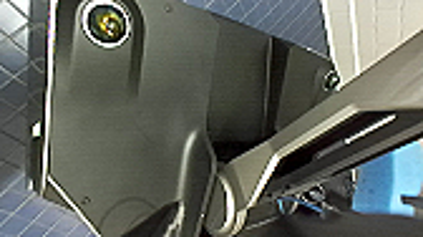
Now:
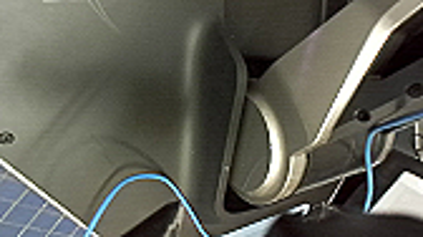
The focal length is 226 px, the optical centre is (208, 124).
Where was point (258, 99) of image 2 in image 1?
[223, 177]
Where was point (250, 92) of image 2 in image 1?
[219, 172]
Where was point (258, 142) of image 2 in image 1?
[221, 201]
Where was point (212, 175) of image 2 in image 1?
[193, 219]
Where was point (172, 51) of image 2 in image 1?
[176, 148]
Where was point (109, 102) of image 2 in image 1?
[140, 177]
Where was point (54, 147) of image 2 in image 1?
[108, 204]
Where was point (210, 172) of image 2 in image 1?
[192, 217]
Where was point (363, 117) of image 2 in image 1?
[270, 195]
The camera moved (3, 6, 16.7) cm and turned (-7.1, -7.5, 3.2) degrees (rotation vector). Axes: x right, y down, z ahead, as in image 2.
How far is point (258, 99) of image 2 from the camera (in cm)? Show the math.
Match in image 1: (223, 177)
Lens distortion: small
Without the rotation = (223, 177) rotated by (7.1, 7.5, -3.2) degrees = (255, 147)
Parallax in y = 147 - 99 = 48 px
Pixels from centre = 147 - 124 = 23 px
Depth = (focal length * move down - pixels from centre * move ahead) / parallax = (226 * 6 - 23 * 16.7) / 48 = (1356 - 384.1) / 48 = 971.9 / 48 = 20.2 cm
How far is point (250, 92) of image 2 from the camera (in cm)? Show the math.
Match in image 1: (219, 172)
Lens distortion: small
Without the rotation = (219, 172) rotated by (7.1, 7.5, -3.2) degrees = (250, 142)
Parallax in y = 142 - 92 = 50 px
Pixels from centre = 142 - 124 = 18 px
Depth = (focal length * move down - pixels from centre * move ahead) / parallax = (226 * 6 - 18 * 16.7) / 50 = (1356 - 300.6) / 50 = 1055.4 / 50 = 21.1 cm
